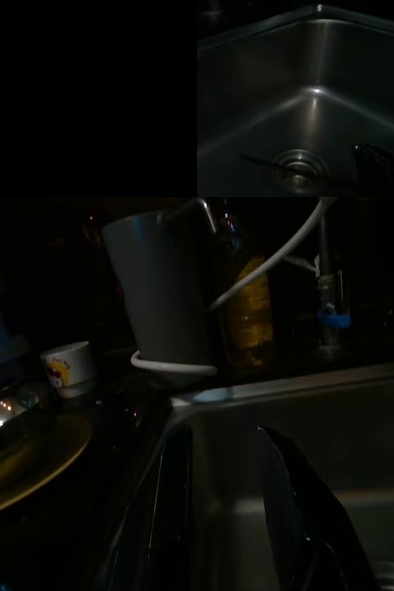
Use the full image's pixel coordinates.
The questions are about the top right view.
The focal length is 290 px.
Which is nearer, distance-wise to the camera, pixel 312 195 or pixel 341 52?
pixel 312 195

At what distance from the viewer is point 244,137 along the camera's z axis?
594mm

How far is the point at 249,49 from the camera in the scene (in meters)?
0.56

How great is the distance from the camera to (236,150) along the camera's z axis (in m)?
0.56

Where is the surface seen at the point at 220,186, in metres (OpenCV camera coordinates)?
(-0.133, 0.157, 0.491)

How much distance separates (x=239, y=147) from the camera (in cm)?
57.1

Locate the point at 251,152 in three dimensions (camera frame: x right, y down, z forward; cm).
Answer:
(-8.8, 10.9, 56.8)

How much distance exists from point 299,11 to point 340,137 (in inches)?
11.42

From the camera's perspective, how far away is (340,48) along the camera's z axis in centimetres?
66.7

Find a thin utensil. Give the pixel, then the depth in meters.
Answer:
[266,162], 0.555 meters

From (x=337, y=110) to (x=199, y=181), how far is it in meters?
0.35

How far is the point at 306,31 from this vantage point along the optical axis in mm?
651

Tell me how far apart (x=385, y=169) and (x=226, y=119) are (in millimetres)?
516

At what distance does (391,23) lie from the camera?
621 millimetres

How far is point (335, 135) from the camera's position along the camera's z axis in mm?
630

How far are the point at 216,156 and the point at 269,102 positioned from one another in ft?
0.59
